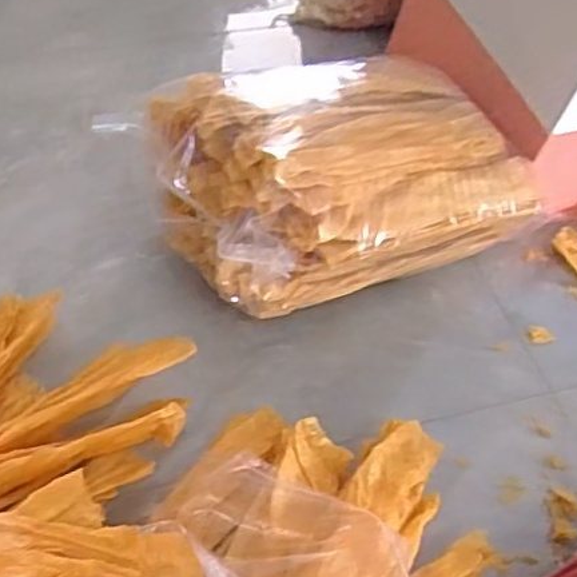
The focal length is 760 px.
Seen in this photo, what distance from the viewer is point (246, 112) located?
84.8 cm

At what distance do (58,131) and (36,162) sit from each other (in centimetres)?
8.5

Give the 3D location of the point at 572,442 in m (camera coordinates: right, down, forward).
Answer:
(0.335, 0.187, 0.933)

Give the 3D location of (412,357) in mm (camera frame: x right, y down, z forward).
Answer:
(156, 91, 993)

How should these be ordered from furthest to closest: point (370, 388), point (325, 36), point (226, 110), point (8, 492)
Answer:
point (325, 36) → point (370, 388) → point (226, 110) → point (8, 492)

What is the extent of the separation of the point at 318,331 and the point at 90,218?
34.1 centimetres

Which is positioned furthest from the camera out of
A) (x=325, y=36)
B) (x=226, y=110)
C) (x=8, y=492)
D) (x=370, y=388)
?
(x=325, y=36)

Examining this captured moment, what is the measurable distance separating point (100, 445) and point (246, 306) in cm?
24.6

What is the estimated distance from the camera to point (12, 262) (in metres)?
0.946

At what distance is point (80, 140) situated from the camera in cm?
112.5

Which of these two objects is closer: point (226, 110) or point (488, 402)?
point (226, 110)

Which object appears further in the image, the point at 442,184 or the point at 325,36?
the point at 325,36

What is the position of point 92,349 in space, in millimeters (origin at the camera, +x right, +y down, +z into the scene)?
(-245, 76, 930)

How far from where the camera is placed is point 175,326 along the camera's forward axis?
954mm

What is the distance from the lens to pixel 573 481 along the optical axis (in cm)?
90.3

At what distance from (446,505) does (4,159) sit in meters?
0.742

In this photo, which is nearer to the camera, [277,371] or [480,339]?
[277,371]

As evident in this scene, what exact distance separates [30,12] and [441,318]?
0.940 meters

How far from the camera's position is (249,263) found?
0.867 metres

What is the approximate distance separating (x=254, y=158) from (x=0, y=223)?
1.265 feet

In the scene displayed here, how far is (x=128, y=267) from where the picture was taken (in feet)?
3.182

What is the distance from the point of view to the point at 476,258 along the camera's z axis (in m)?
1.081

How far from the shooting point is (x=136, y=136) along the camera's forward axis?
956mm
